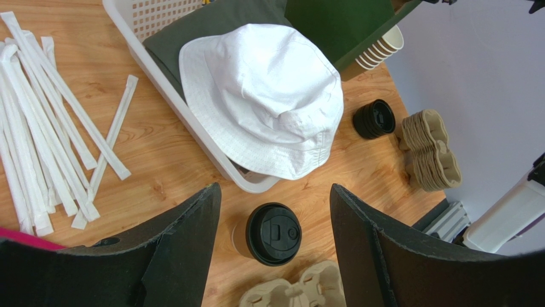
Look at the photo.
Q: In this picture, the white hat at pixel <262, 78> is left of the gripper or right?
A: Left.
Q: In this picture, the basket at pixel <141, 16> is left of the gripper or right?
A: Left.
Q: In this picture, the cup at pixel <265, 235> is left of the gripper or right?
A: Left.
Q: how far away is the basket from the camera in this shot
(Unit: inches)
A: Approximately 16.8 in.
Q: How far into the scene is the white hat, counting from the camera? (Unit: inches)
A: Approximately 14.6 in.
